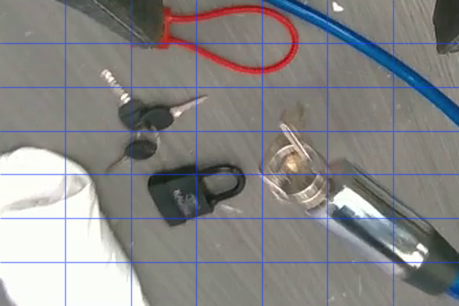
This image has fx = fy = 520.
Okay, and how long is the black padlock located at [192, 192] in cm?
8.8 cm

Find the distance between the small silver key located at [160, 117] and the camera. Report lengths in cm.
47.0 cm

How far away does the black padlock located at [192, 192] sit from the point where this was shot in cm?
50.0 cm

